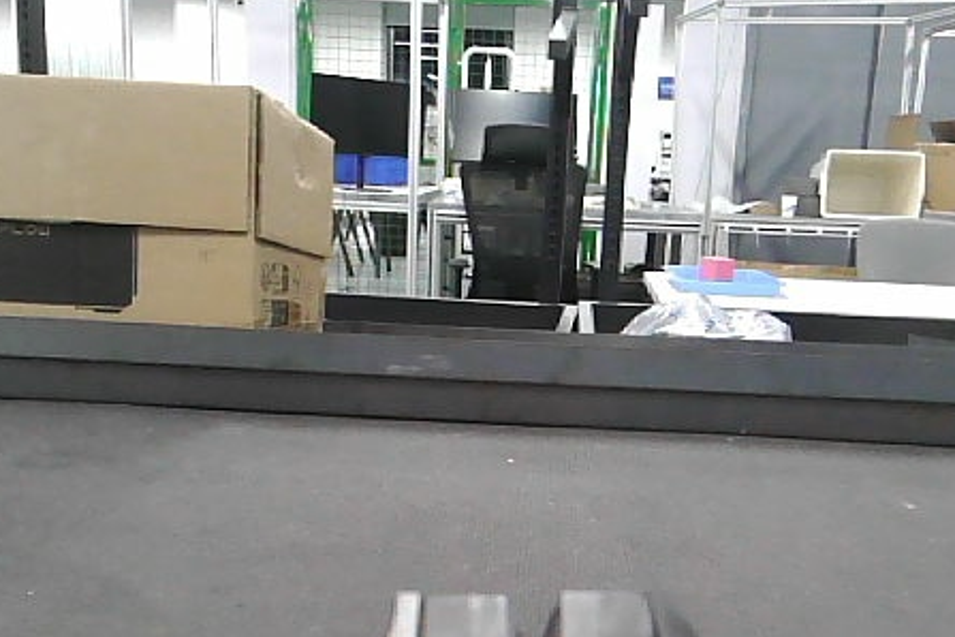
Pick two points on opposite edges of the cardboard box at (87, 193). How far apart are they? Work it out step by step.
True span ~ 20.5 cm
Opposite edges: (81, 315), (94, 81)
Span in the image = sqrt((94 - 81)**2 + (315 - 81)**2) = 234 px
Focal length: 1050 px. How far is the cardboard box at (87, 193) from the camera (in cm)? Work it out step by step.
Depth = focal length * true span / span in the image = 1050 * 20.5 / 234 = 92.0 cm
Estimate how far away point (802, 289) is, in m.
2.135
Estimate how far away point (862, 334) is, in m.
1.802
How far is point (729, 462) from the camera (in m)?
0.848
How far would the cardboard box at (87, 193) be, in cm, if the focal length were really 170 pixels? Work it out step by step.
Depth = focal length * true span / span in the image = 170 * 20.5 / 234 = 14.9 cm
